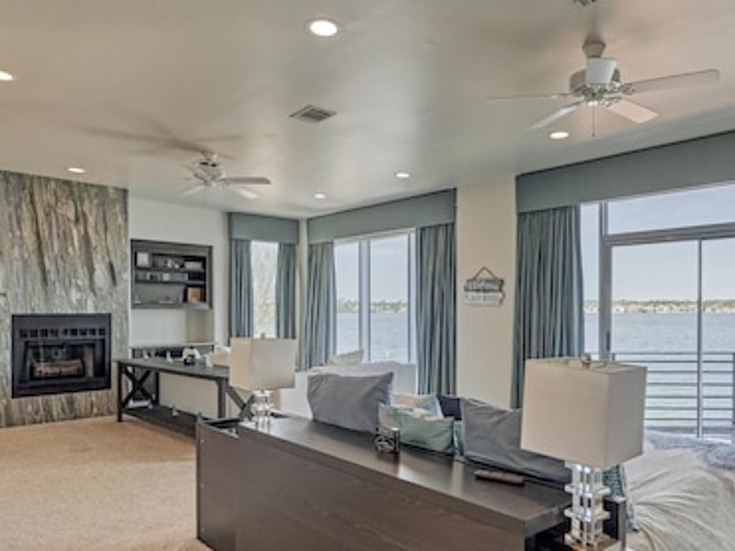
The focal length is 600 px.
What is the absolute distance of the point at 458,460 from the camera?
2.28 metres

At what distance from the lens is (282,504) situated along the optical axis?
106 inches

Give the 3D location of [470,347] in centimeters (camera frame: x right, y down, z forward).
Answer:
(122, 85, 698)

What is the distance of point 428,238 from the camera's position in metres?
7.63

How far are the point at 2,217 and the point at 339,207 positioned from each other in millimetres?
4027

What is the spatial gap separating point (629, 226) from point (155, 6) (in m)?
4.66

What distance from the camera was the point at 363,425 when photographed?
2790mm

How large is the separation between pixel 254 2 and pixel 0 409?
19.3 feet

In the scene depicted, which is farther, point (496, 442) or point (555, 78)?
point (555, 78)

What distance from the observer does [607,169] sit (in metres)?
5.75

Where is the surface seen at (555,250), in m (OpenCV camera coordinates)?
(1.97, -0.25, 6.19)

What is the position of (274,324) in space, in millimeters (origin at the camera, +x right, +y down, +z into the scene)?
(-1411, 766, 9444)

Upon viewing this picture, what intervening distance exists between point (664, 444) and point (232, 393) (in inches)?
128

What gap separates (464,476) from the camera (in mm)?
2075

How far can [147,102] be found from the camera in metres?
4.45

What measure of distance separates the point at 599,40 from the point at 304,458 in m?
2.63

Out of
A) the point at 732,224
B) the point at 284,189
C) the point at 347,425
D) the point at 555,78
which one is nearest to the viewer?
the point at 347,425

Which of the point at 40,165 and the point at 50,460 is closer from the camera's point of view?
the point at 50,460

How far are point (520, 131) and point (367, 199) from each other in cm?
341

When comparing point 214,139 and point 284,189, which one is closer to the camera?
point 214,139

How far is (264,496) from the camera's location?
112 inches

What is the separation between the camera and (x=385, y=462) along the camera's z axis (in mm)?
2290

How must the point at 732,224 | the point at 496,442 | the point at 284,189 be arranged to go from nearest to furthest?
the point at 496,442
the point at 732,224
the point at 284,189
